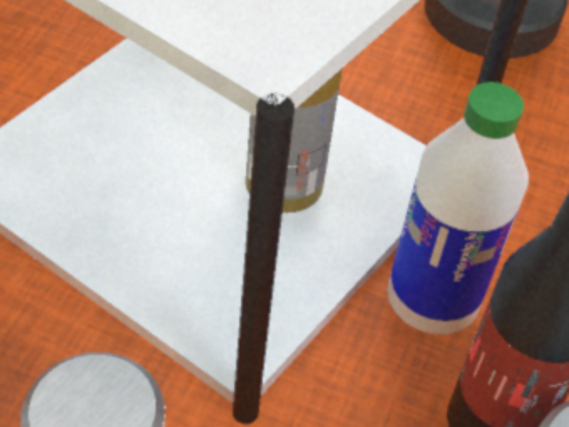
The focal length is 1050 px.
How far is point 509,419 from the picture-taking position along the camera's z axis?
1.899 ft

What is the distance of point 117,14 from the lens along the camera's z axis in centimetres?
46.4

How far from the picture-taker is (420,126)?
796 millimetres

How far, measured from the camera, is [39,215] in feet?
2.29

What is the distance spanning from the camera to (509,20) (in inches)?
25.22

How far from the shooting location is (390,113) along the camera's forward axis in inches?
31.60

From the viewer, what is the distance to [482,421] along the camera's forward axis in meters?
0.59

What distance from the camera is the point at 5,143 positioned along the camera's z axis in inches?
28.97
